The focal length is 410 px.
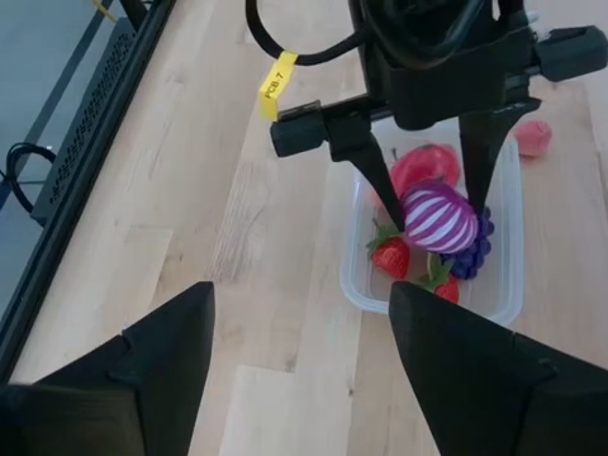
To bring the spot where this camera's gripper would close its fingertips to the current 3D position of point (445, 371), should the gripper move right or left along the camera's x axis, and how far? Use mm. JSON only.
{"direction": "right", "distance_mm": 27}

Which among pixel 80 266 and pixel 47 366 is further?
pixel 80 266

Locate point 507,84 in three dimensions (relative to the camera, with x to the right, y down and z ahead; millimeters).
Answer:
(113, -80, 240)

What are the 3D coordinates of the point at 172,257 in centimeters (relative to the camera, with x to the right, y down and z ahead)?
(-12.7, 2.9, 38.5)

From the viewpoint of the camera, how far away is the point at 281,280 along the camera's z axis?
364 mm

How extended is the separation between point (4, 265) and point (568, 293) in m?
1.670

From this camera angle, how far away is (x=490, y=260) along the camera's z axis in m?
0.352

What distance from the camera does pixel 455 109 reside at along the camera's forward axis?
0.201 meters

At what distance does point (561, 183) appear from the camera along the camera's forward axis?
0.378m

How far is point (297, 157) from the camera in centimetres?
42.3

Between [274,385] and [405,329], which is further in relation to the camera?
[274,385]

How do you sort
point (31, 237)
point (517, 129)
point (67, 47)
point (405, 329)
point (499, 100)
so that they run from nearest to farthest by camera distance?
point (405, 329), point (499, 100), point (517, 129), point (31, 237), point (67, 47)

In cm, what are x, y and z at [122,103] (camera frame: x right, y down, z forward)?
(-21.9, -15.0, 47.5)

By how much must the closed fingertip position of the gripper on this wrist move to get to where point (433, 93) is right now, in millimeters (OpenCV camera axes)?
(59, -83, 85)

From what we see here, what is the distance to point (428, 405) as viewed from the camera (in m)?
0.089

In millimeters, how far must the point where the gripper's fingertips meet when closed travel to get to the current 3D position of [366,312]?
243

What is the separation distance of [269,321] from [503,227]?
0.651 feet

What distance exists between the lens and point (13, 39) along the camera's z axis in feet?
6.726

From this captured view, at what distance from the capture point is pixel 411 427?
0.302m

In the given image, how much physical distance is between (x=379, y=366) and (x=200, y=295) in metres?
0.261

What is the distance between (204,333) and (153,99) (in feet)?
1.515

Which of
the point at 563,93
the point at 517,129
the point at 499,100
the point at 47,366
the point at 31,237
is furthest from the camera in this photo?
the point at 31,237

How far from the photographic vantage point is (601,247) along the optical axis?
34.8cm

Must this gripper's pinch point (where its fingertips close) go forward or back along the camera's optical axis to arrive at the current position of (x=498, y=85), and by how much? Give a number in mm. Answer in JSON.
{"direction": "forward", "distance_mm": 84}

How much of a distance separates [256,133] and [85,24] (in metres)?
2.166

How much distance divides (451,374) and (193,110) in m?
0.450
